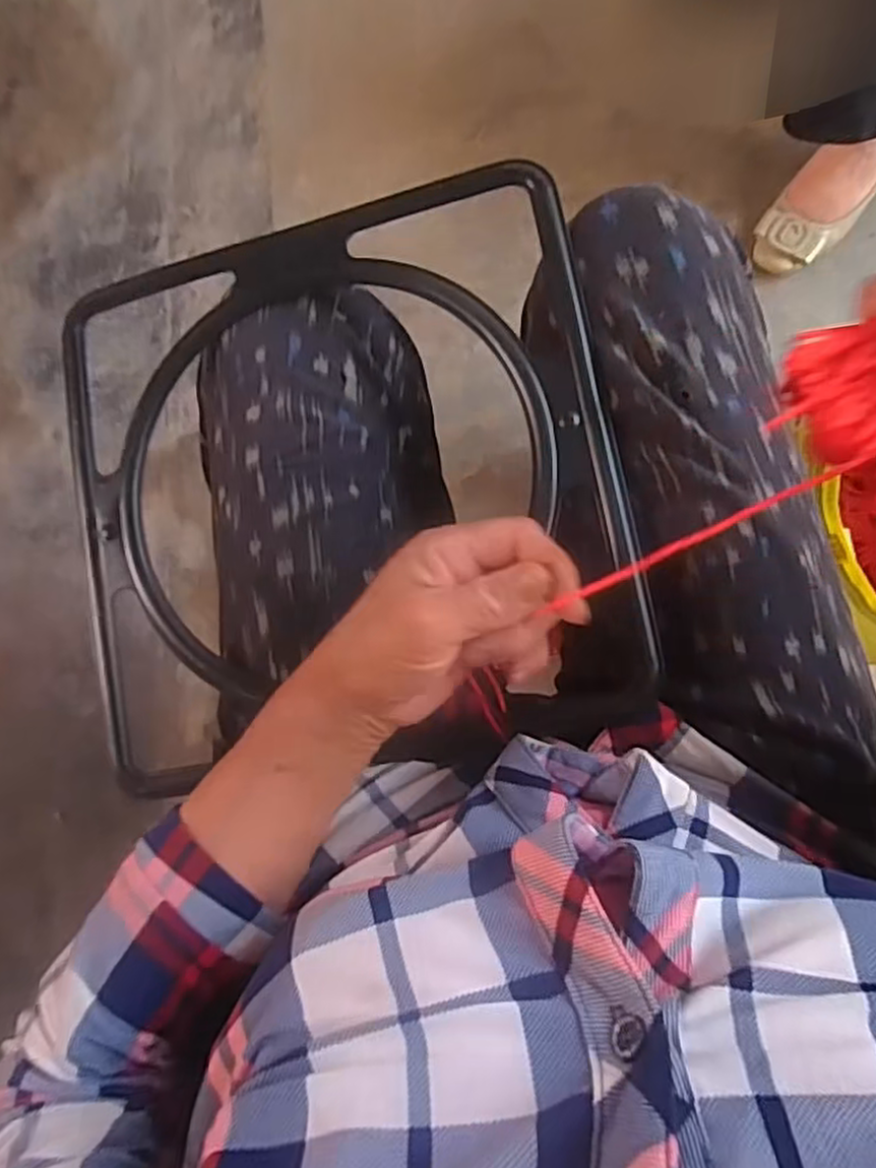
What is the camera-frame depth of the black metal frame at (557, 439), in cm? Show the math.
Edges: (83, 543), (611, 423)
Real span parallel to the image plane ≈ 31.6 cm
Apparent span = √((611 − 83)² + (543 − 423)²) = 541 px
Focal length ≈ 710 px
Depth = focal length × real span ÷ apparent span = 710 × 31.6 ÷ 541 = 41.5 cm
